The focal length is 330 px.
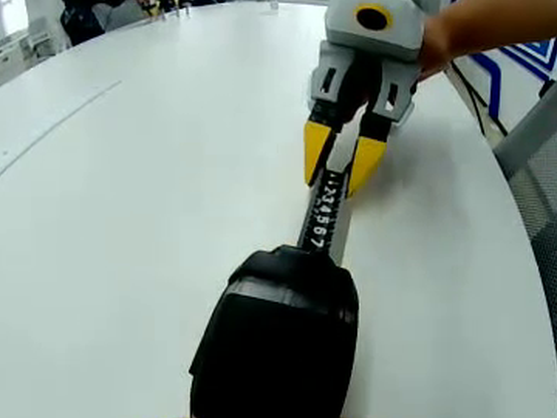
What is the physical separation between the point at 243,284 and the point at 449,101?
1.748ft

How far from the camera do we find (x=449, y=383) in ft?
0.47

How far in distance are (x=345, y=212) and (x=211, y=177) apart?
0.12 metres

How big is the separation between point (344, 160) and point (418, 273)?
0.14 metres

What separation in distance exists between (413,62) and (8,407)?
0.38 metres

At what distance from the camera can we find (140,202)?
0.819 ft

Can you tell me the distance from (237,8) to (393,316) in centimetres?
151.1

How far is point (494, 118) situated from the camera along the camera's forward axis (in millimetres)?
2415

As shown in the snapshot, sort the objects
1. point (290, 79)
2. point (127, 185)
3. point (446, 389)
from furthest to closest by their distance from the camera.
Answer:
point (290, 79)
point (127, 185)
point (446, 389)

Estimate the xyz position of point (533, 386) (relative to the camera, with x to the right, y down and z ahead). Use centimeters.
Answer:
(16.5, 10.2, 13.8)

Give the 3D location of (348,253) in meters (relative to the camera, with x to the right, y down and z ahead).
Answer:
(0.047, 0.029, 0.215)

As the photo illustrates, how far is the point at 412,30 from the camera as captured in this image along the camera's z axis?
0.671 ft

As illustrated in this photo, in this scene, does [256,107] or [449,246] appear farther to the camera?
[256,107]

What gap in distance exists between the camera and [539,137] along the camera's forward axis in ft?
0.99

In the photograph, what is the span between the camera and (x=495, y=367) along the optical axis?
150 millimetres

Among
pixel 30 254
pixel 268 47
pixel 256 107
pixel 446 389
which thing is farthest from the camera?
pixel 268 47

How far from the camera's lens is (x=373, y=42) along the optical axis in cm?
22.8

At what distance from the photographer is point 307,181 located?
25.6 cm

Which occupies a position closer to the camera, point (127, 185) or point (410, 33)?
point (410, 33)

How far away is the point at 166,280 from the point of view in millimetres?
192

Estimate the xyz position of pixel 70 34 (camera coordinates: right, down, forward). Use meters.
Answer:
(-0.866, -0.805, 1.058)

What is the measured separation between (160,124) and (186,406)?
0.31 metres

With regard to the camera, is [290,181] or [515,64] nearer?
[290,181]
